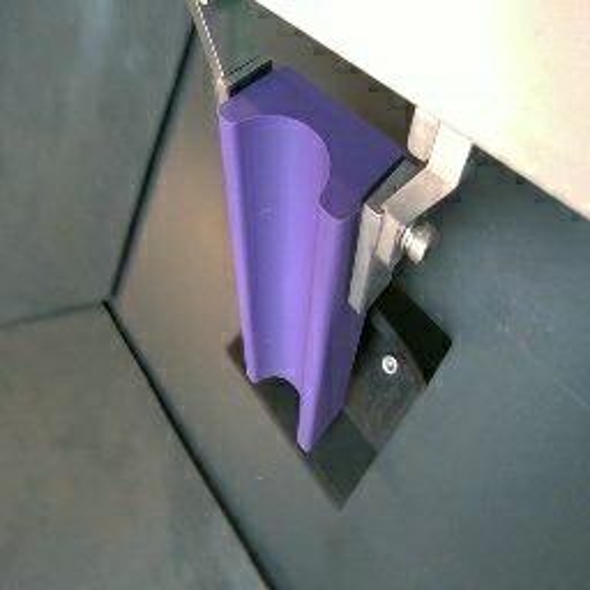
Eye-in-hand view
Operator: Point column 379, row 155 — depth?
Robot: 11.9 centimetres
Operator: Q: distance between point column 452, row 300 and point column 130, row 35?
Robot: 30.7 centimetres
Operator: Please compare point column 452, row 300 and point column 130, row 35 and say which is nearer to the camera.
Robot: point column 452, row 300
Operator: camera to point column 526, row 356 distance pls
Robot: 20.4 centimetres
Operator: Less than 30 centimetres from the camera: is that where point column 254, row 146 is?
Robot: yes
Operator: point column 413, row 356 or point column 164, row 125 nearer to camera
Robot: point column 413, row 356
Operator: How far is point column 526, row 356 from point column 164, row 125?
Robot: 32.9 centimetres
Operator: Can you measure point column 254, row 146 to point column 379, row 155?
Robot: 4.7 centimetres
